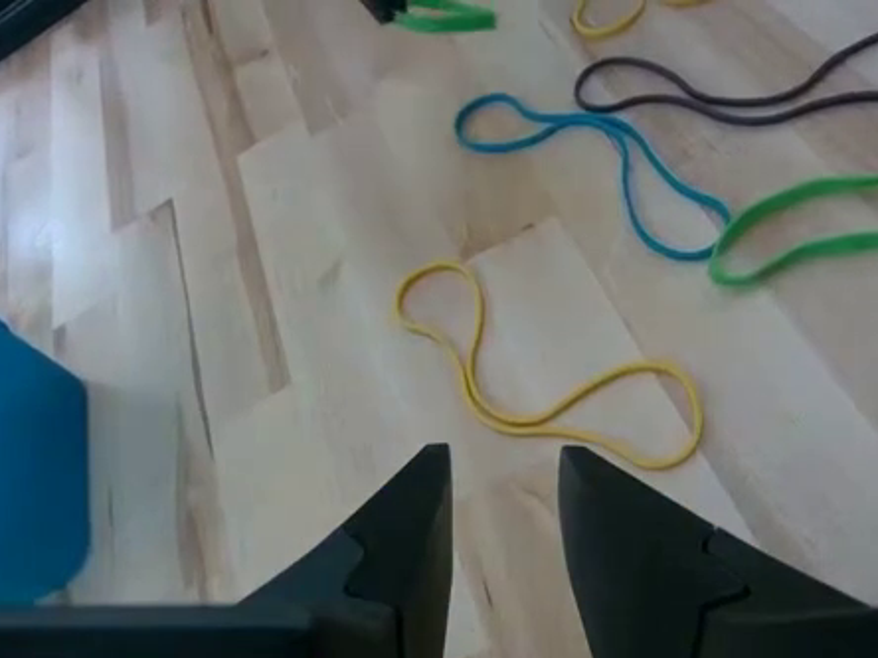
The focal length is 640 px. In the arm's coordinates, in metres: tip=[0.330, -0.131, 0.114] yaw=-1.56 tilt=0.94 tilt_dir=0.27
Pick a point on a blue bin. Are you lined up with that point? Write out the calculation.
Blue bin: pixel (4, 556)
Going straight down, the gripper lands at: (598, 595)
Error right in the picture ≈ -0.214 m
Error up in the picture ≈ 0.020 m
Picture right, in the arm's axes = (cos(yaw), sin(yaw)) = (cos(-1.56), sin(-1.56)) = (0.011, -1.000)
Picture up, in the arm's axes = (-sin(yaw), cos(yaw)) = (1.000, 0.011)
Move = error right × picture right + error up × picture up = -0.214 × (0.011, -1.000) + 0.020 × (1.000, 0.011) = (0.018, 0.214) m
New position = tip + move = (0.330, -0.131) + (0.018, 0.214) = (0.348, 0.083) m
Length of the move = √(0.018² + 0.214²) = 0.215 m
Lined up (within 0.02 m)? 0.215 ≥ 0.02, so no
